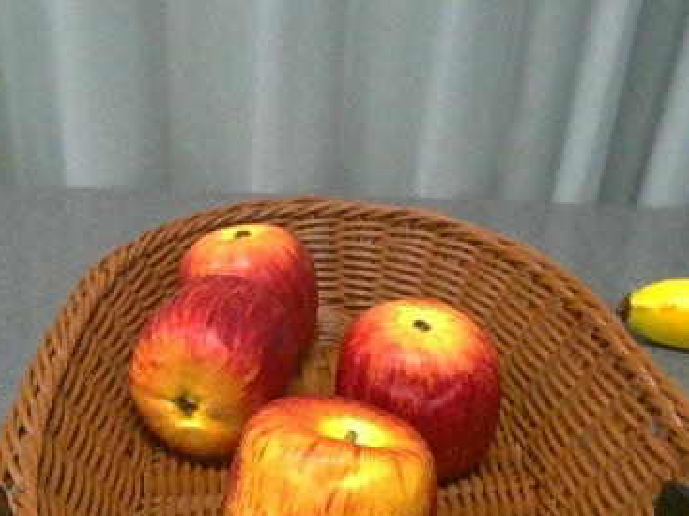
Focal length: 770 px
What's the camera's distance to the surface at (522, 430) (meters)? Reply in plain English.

The distance from the camera to the surface at (522, 430) comes out to 0.347 m.

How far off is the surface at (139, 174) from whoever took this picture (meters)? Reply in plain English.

From the lens, the surface at (139, 174) is about 0.668 m away.

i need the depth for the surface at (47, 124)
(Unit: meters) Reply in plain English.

The z-distance from the camera to the surface at (47, 124) is 0.652 m.

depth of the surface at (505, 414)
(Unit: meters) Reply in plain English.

Looking through the camera, the surface at (505, 414) is about 0.361 m away.

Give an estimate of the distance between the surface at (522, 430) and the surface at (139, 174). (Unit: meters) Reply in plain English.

The estimated distance from the surface at (139, 174) to the surface at (522, 430) is 0.438 m.

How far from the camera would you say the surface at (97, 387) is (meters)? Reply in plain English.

From the lens, the surface at (97, 387) is about 0.305 m away.

